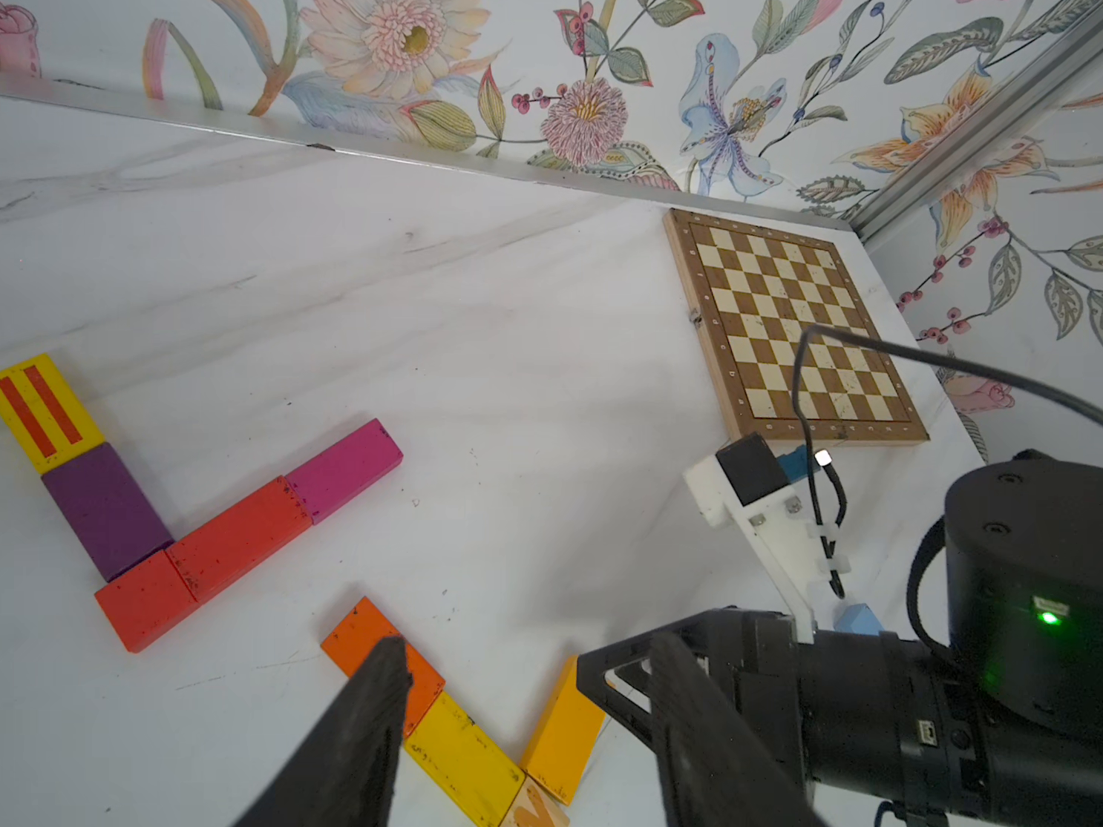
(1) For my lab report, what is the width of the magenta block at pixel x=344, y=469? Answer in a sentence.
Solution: Side to side, the width of the magenta block at pixel x=344, y=469 is about 3.0 cm.
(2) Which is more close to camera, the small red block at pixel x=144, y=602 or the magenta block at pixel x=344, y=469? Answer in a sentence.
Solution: Of the small red block at pixel x=144, y=602 and the magenta block at pixel x=344, y=469, the camera is closer to the small red block.
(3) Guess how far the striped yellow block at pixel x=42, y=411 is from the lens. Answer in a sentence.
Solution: The striped yellow block at pixel x=42, y=411 is at a depth of 24.7 cm.
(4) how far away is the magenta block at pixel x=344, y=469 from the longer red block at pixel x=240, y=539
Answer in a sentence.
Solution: Going straight from the longer red block at pixel x=240, y=539 to the magenta block at pixel x=344, y=469 covers 5.9 cm.
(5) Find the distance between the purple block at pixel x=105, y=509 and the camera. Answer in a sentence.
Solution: As far as I can tell, the purple block at pixel x=105, y=509 is 23.9 cm from the camera.
